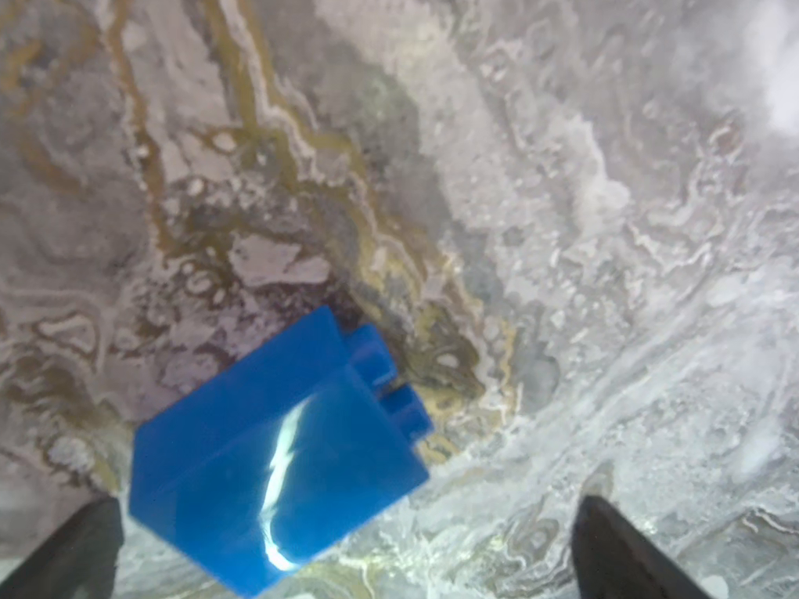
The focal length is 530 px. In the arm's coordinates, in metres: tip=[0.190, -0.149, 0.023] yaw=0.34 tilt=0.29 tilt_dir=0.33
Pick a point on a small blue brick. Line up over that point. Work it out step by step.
Small blue brick: at (275, 456)
Going straight down, the gripper lands at: (346, 524)
Error right in the image ≈ -0.012 m
Error up in the image ≈ 0.023 m
Image right, in the arm's axes = (cos(yaw), sin(yaw)) = (cos(0.34), sin(0.34)) = (0.943, 0.333)
Image up, in the arm's axes = (-sin(yaw), cos(yaw)) = (-0.333, 0.943)
Move = error right × image right + error up × image up = -0.012 × (0.943, 0.333) + 0.023 × (-0.333, 0.943) = (-0.019, 0.018) m
Target = tip + move = (0.190, -0.149) + (-0.019, 0.018) = (0.171, -0.131) m
Distance to move = √((-0.019)² + 0.018²) = 0.026 m
Lined up before the move (within 0.02 m)? 0.026 ≥ 0.02, so no
